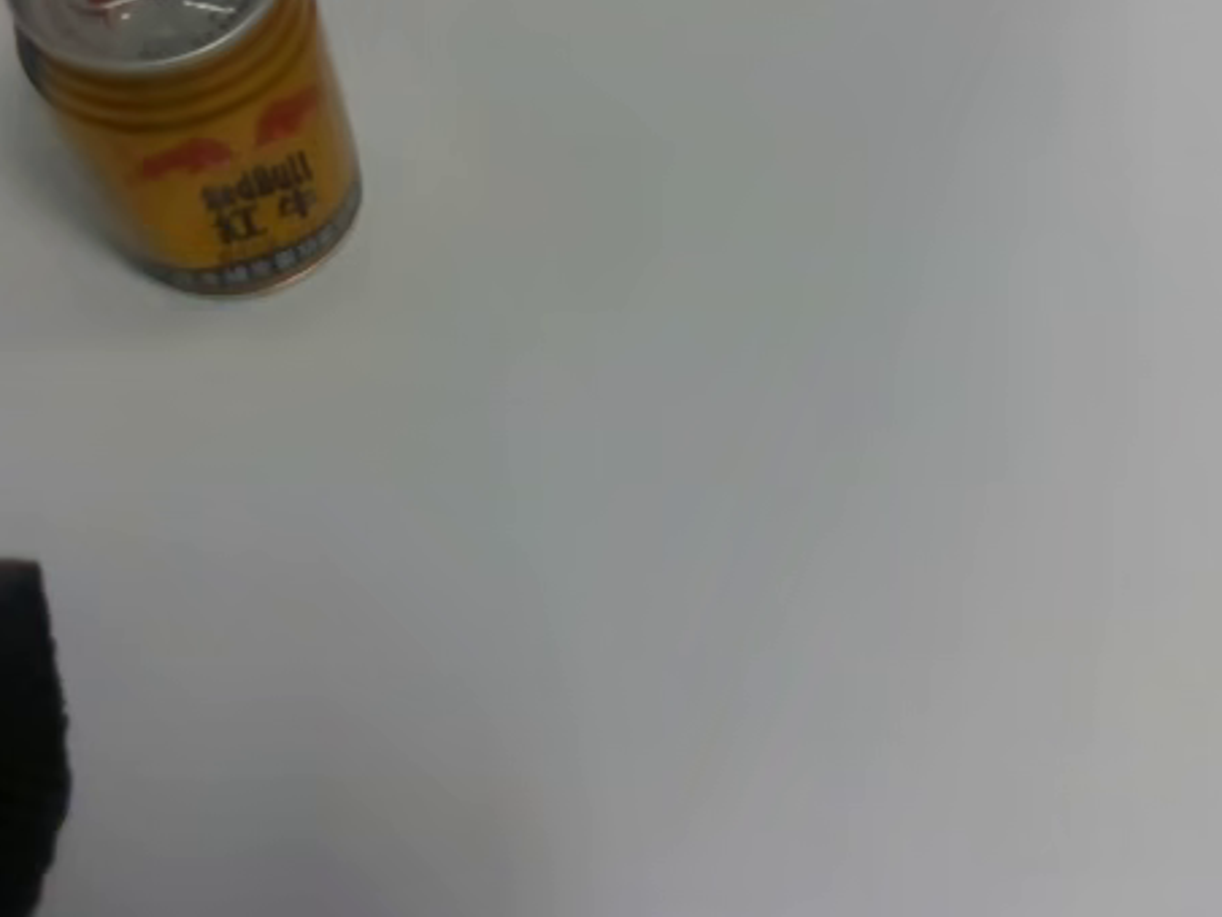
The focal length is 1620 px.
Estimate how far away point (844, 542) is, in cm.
38.3
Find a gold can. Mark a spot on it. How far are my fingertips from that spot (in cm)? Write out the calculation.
Where the fingertips would meet: pixel (719, 696), depth ≈ 12.0 cm
Gold can: pixel (201, 79), depth ≈ 35.1 cm
Forward = object depth − fingertip depth = 35.1 − 12.0 = 23.1 cm
Right of the fingertips ≈ -10.2 cm
Down from the fingertips ≈ -7.3 cm
Distance = √(forward² + right² + down²) = √(23.1² + (-10.2)² + (-7.3)²) = 26.3 cm
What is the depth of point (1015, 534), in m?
0.38
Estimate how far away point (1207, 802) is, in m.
0.35
